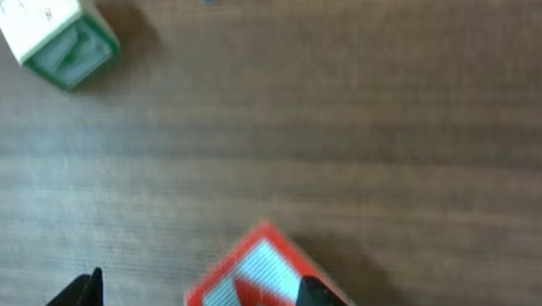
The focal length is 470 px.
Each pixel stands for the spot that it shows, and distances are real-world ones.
distance from the spot at (118, 235) to the spot at (36, 106) = 2.6 inches
camera range to the spot at (449, 54) = 6.0 inches
depth at the spot at (36, 106) = 7.0 inches
the spot at (168, 186) distance from lens = 6.2 inches
the spot at (60, 240) camera range = 6.3 inches
Euclidean distance the spot at (60, 240) to the spot at (55, 176) = 0.9 inches
